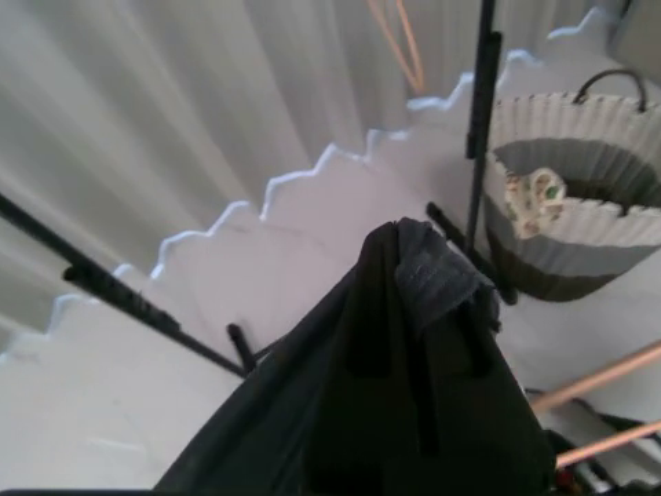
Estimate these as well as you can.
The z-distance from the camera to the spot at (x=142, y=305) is 77 centimeters.
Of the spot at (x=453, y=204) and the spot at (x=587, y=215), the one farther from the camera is the spot at (x=453, y=204).
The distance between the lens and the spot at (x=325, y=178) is 157 centimeters.
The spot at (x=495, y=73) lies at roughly 75 centimeters from the camera.
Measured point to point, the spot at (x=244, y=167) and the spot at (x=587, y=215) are 99 centimeters apart.
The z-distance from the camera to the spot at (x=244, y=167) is 143 centimeters.
